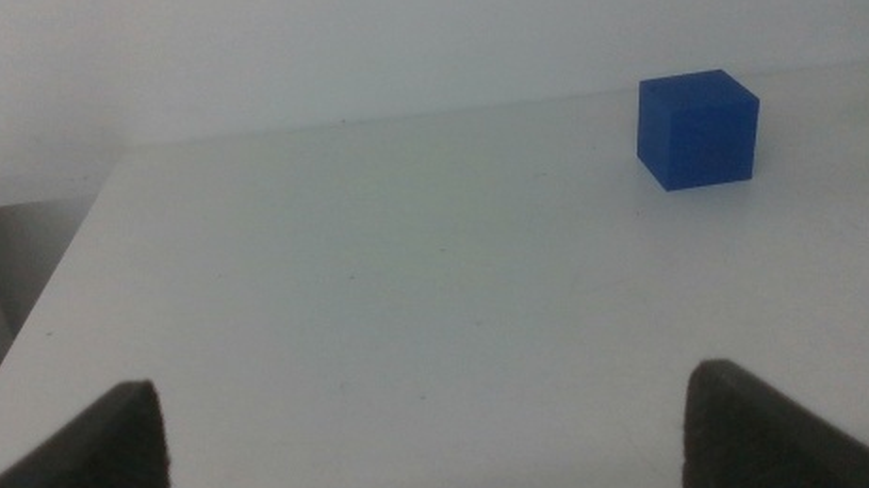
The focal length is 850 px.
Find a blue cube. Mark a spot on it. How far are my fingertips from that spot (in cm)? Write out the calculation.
Where the fingertips would meet: at (441, 424), depth ~ 11.9 cm
Blue cube: at (696, 140), depth ~ 49.0 cm
Ahead = object depth - fingertip depth = 49.0 - 11.9 = 37.1 cm
Right of the fingertips ~ 15.8 cm
Down from the fingertips ~ -7.4 cm
Distance = sqrt(ahead**2 + right**2 + down**2) = sqrt(37.1**2 + 15.8**2 + (-7.4)**2) = 41.0 cm
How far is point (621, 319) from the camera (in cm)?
40.8
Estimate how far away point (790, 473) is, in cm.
9.1
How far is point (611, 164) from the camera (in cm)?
54.7
